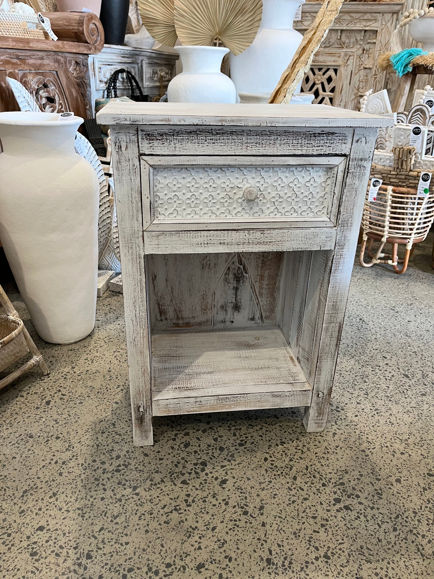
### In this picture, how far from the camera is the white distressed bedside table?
about 1.2 meters

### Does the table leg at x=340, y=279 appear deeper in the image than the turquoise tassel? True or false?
false

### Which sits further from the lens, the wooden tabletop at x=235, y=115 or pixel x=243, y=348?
pixel x=243, y=348

